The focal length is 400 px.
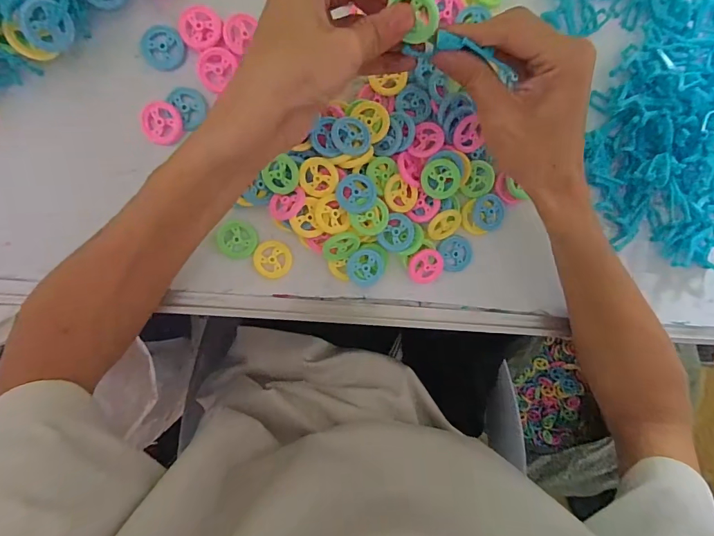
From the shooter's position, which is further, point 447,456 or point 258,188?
point 447,456

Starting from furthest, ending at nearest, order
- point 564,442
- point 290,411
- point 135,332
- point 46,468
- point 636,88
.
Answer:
point 564,442 → point 290,411 → point 636,88 → point 135,332 → point 46,468

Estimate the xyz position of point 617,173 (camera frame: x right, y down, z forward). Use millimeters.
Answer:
(222, -81, 339)

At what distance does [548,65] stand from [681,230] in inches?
8.86

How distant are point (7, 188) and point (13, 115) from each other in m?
0.054

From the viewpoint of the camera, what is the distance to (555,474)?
0.748 meters

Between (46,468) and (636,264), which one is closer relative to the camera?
(46,468)

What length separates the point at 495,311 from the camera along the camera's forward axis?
34.6cm

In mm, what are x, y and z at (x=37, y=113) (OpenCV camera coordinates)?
(-236, -114, 302)

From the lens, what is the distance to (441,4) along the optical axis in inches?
12.13

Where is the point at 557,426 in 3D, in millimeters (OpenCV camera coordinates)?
(445, 351, 882)

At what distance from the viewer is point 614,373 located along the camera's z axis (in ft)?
1.017

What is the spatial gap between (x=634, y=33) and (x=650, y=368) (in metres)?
0.271

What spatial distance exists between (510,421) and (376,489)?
0.260 meters

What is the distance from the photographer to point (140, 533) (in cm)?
23.4

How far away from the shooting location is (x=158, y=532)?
24.5 centimetres

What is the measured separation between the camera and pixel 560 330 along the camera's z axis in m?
0.354

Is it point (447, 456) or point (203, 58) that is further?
point (447, 456)

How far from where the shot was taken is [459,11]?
0.309m

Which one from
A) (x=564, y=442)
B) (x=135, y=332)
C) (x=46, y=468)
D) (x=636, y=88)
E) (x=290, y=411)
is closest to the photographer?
(x=46, y=468)

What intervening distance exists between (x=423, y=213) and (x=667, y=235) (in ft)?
0.726

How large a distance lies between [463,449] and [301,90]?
0.314 metres

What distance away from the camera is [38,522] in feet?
0.647
